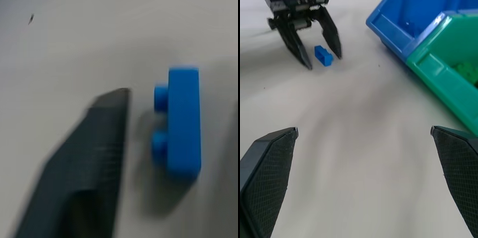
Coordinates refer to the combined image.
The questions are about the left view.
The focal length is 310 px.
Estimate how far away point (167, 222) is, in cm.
9.1
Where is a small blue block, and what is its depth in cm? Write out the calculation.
Position in the image: (182, 118)
Opposite edges: (176, 67), (176, 177)
Apparent size = 177 − 67 = 110 px
Actual size ≈ 3.4 cm
Distance = focal length × actual size ÷ apparent size = 310 × 3.4 ÷ 110 = 9.6 cm
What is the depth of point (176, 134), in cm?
9.2
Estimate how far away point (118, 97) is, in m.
0.099
